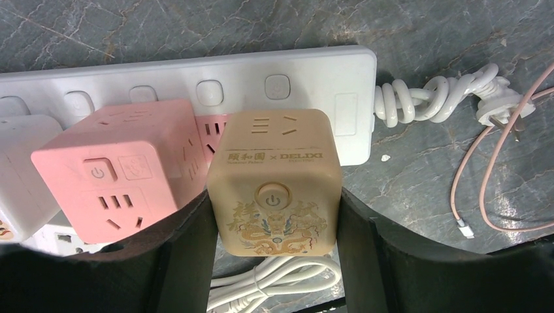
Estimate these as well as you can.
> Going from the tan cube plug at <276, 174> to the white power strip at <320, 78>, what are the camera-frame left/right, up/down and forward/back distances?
26 millimeters right, 55 millimeters up and 57 millimeters forward
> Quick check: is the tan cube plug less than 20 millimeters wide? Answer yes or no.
no
